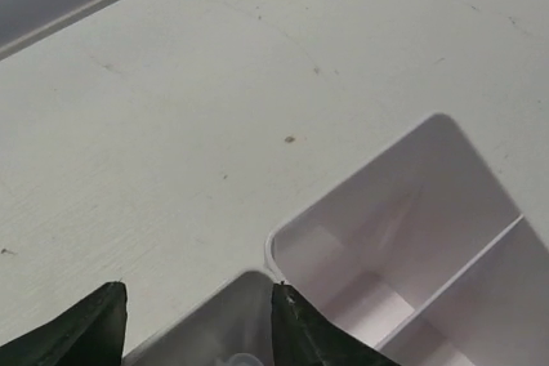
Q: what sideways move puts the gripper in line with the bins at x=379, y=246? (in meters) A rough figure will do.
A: 0.09 meters right.
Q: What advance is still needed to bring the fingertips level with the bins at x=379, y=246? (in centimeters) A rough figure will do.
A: About 9 centimeters.
